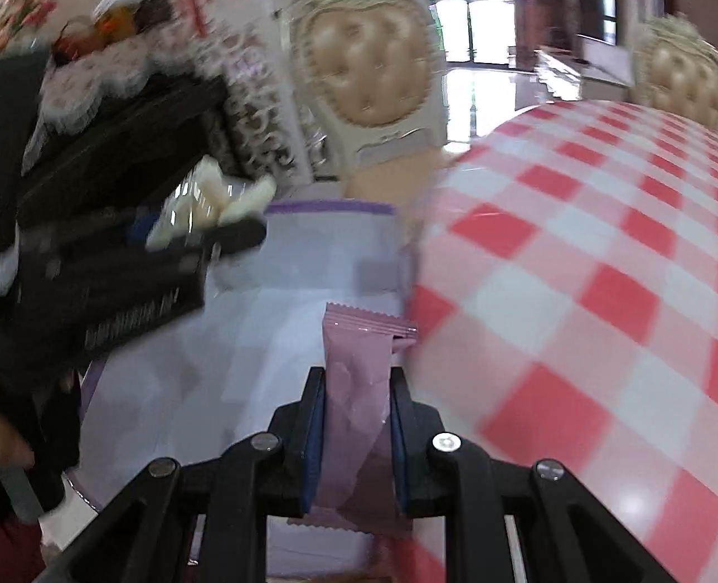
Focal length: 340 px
**Question:** Find the distance between the spot at [471, 116] and the camera. Use cm. Number only.
**Answer:** 273.0

**Question:** Which is closer: the spot at [488, 243], the spot at [410, 178]?
**Answer:** spot at [488, 243]

**Question:** which is deeper the spot at [336, 484] or the spot at [185, 134]
**Answer:** spot at [185, 134]

**Question:** Measure the straight-line distance from the spot at [425, 312] to the spot at [410, 178]. Use cm. Number only.
**Answer:** 72.6

**Question:** is the spot at [102, 137] nearer to camera compared to the spot at [425, 312]
Write 1 for yes and 0 for no.
**Answer:** 0

